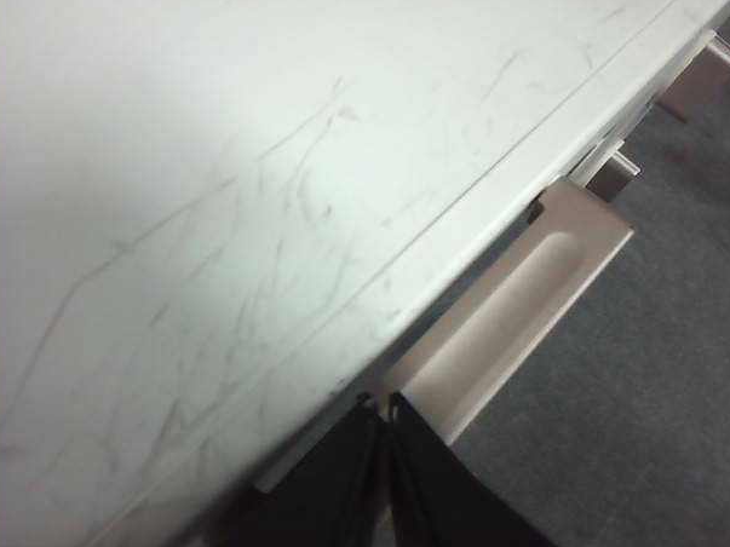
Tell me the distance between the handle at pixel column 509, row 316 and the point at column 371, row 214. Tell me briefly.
I get 45 mm.
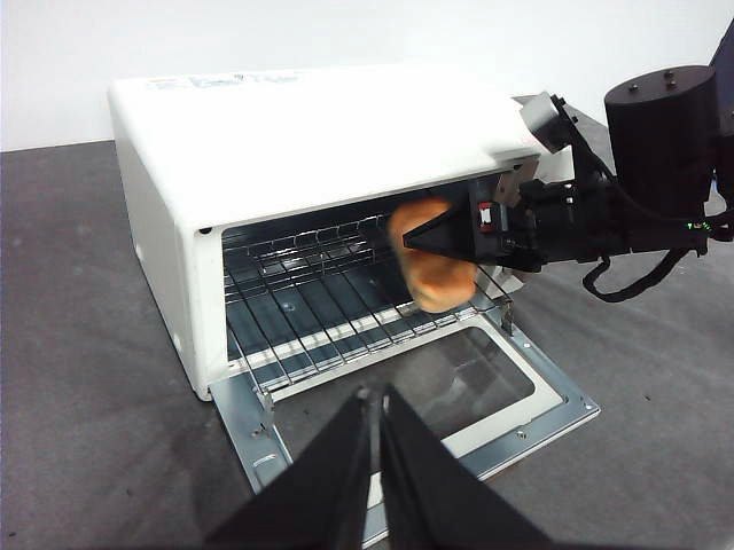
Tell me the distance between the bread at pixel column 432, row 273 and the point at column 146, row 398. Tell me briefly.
I get 264 mm.
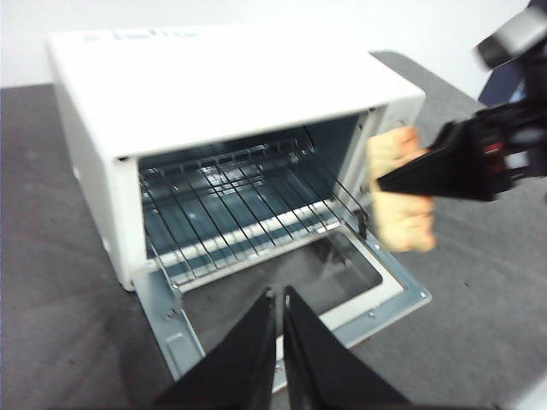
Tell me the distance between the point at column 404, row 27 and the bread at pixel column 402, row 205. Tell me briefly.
I get 894 mm.
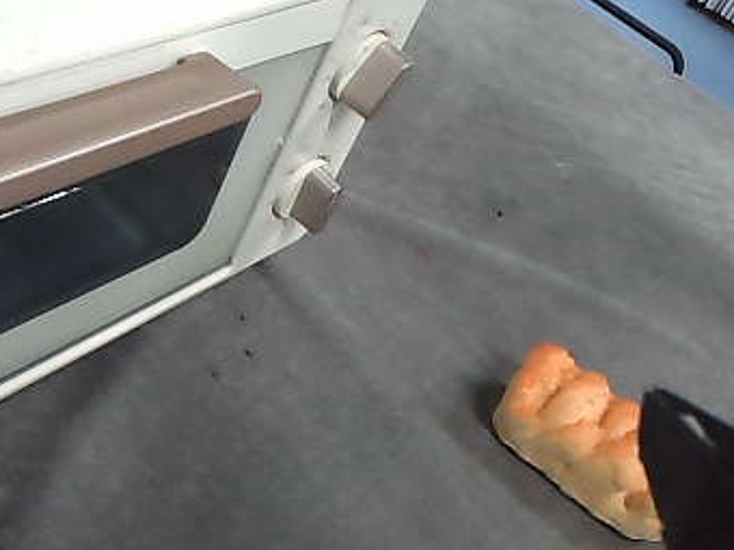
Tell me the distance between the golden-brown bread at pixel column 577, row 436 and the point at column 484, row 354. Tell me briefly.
I get 87 mm.
